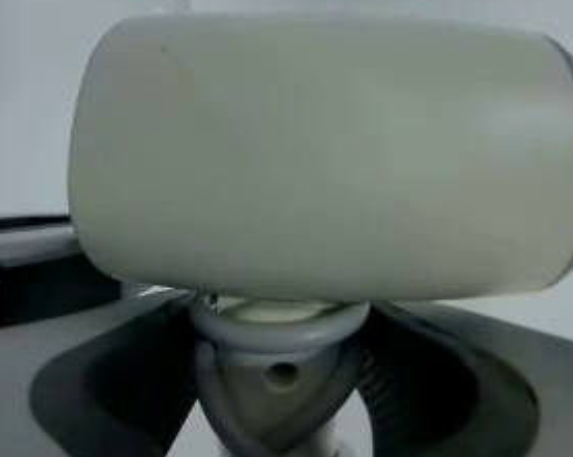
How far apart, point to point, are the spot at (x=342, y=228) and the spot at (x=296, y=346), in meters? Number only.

0.036

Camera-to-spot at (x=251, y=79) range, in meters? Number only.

0.050

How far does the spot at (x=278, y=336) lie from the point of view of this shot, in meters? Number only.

0.077

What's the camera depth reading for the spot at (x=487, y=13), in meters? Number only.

0.306

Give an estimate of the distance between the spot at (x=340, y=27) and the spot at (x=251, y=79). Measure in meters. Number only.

0.022

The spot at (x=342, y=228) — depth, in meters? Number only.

0.055

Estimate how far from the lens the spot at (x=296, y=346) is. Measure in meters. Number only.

0.077

